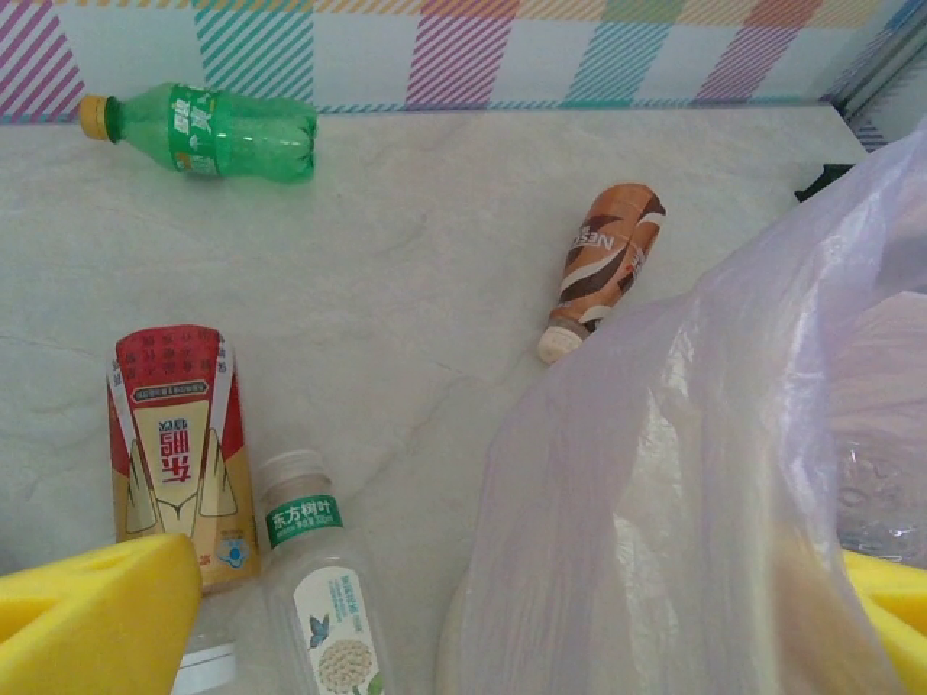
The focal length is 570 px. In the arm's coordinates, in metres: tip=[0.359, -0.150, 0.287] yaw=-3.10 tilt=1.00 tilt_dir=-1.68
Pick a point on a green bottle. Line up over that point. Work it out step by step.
Green bottle: at (217, 133)
Spot straight below the gripper: (355, 640)
Error right in the image: about -0.124 m
Error up in the image: about 0.317 m
Image right, in the arm's axes = (cos(yaw), sin(yaw)) = (cos(-3.10), sin(-3.10)) = (-0.999, -0.042)
Image up, in the arm's axes = (-sin(yaw), cos(yaw)) = (0.042, -0.999)
Move = error right * image right + error up * image up = -0.124 * (-0.999, -0.042) + 0.317 * (0.042, -0.999) = (0.137, -0.311) m
New position = tip + move = (0.359, -0.150) + (0.137, -0.311) = (0.496, -0.461) m
Length of the move = sqrt(0.137^2 + (-0.311)^2) = 0.340 m
Lined up before moving (within 0.02 m)? 0.340 >= 0.02, so no
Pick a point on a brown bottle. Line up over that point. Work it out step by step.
Brown bottle: at (603, 270)
Spot straight below the gripper: (355, 640)
Error right in the image: about 0.163 m
Error up in the image: about 0.249 m
Image right, in the arm's axes = (cos(yaw), sin(yaw)) = (cos(-3.10), sin(-3.10)) = (-0.999, -0.042)
Image up, in the arm's axes = (-sin(yaw), cos(yaw)) = (0.042, -0.999)
Move = error right * image right + error up * image up = 0.163 * (-0.999, -0.042) + 0.249 * (0.042, -0.999) = (-0.152, -0.256) m
New position = tip + move = (0.359, -0.150) + (-0.152, -0.256) = (0.207, -0.406) m
Length of the move = sqrt((-0.152)^2 + (-0.256)^2) = 0.298 m
Lined up before moving (within 0.02 m)? 0.298 >= 0.02, so no
